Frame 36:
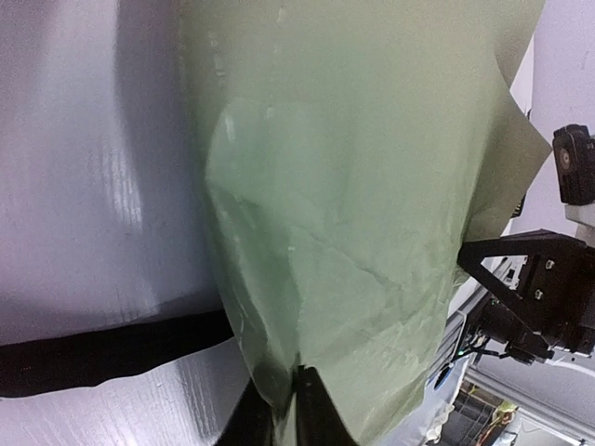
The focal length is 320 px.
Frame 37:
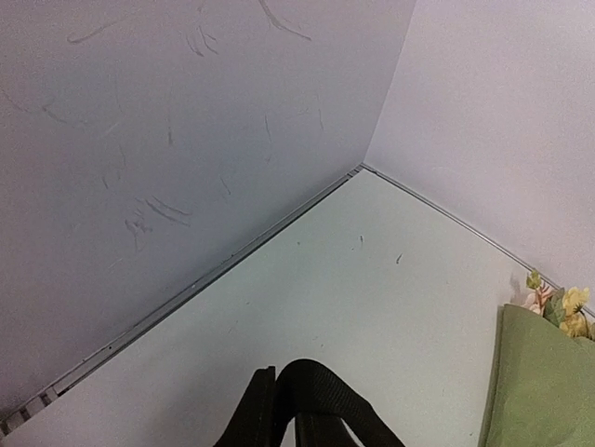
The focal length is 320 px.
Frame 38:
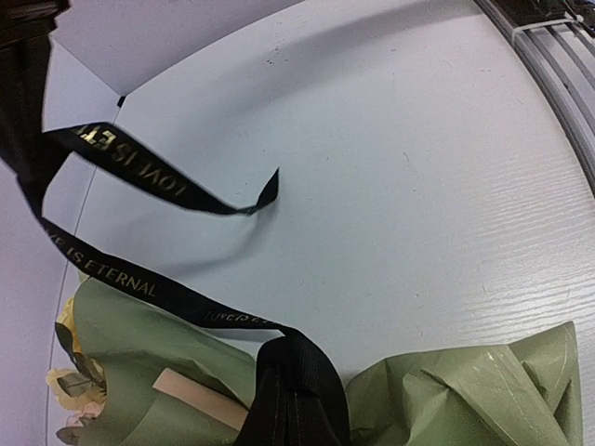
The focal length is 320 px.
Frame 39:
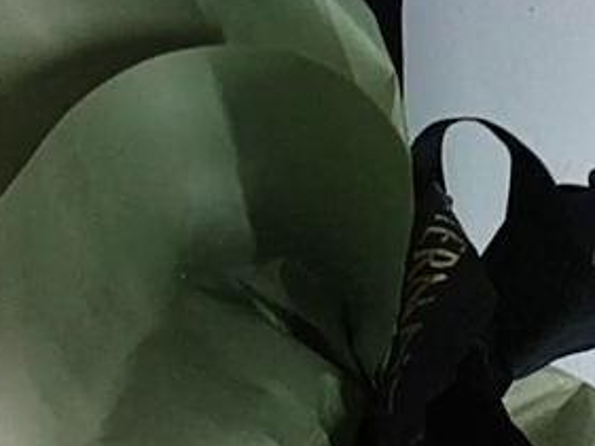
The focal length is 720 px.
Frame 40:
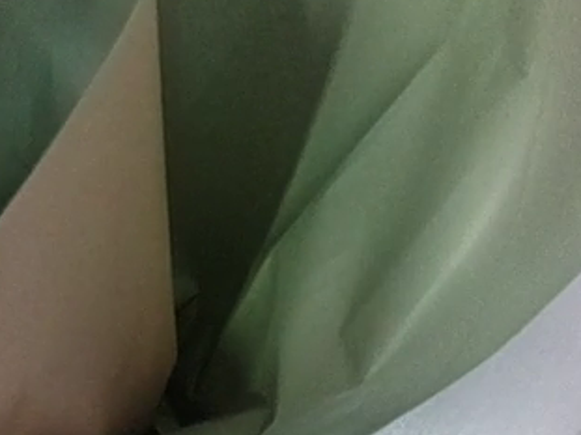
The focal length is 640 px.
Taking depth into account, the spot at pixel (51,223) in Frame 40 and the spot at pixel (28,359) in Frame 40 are 0.020 m apart.
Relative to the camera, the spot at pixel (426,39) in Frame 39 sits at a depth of 0.258 m.
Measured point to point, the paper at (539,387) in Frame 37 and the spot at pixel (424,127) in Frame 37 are 0.472 m apart.
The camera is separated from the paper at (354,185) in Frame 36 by 0.133 m.
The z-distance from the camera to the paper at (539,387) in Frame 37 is 0.247 m.
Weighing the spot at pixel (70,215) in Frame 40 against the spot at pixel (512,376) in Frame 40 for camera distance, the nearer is the spot at pixel (70,215) in Frame 40.
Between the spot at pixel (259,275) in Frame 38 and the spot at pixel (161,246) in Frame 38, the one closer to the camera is the spot at pixel (259,275) in Frame 38.
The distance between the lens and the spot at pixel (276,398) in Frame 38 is 0.072 m.
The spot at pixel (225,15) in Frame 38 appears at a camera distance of 0.514 m.
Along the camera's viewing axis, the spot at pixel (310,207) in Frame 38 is 0.279 m out.
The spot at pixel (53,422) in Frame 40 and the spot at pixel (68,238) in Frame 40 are 0.030 m apart.
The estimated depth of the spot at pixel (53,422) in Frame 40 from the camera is 0.090 m.
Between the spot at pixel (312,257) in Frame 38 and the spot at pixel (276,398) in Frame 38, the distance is 0.187 m.
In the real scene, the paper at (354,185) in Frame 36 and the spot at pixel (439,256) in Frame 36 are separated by 0.090 m, point to point.
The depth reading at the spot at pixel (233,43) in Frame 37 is 0.221 m.
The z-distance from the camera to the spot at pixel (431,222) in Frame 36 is 0.169 m.
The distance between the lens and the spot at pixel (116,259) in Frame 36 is 0.091 m.
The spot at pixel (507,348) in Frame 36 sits 0.401 m from the camera.
